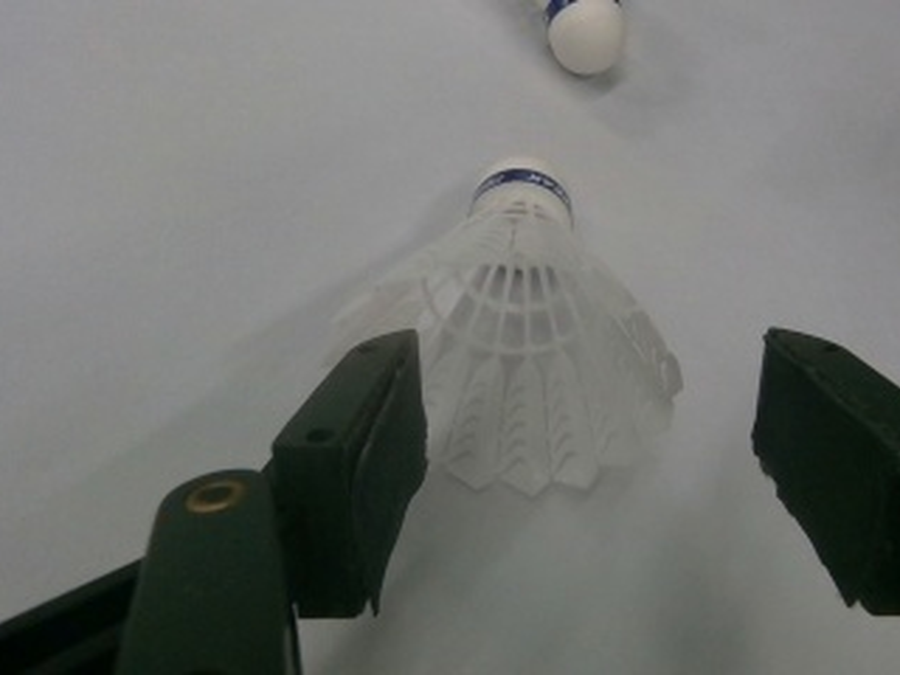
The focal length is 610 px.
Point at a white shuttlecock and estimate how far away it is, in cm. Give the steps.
Position in the image: (583, 52)
Edge pixels: (549, 37), (622, 37)
Apparent span = 622 - 549 = 73 px
Real span ≈ 2.4 cm
Distance = focal length * real span / apparent span = 610 * 2.4 / 73 = 20.1 cm
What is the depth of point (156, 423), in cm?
12.4
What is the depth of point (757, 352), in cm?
17.0
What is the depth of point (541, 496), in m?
0.136
